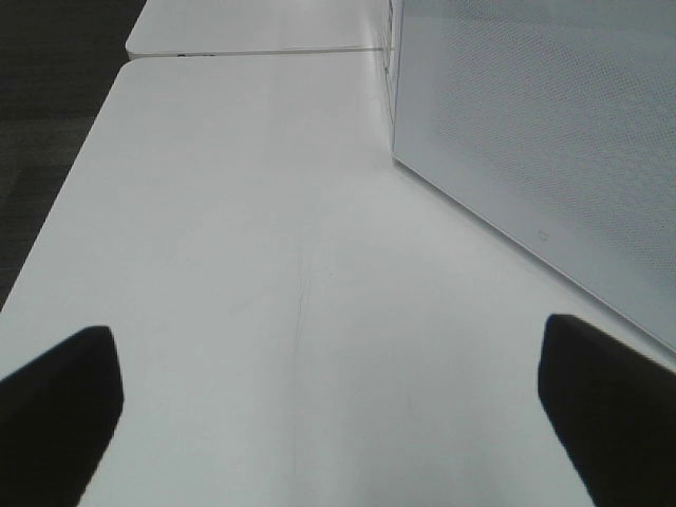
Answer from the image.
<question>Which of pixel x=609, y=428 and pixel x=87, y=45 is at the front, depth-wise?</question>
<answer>pixel x=609, y=428</answer>
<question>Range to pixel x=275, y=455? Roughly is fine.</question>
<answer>14 inches</answer>
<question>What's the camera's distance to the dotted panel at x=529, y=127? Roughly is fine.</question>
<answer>15 inches</answer>
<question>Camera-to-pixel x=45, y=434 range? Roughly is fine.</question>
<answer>4 inches</answer>
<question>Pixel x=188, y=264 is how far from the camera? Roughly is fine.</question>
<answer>18 inches</answer>
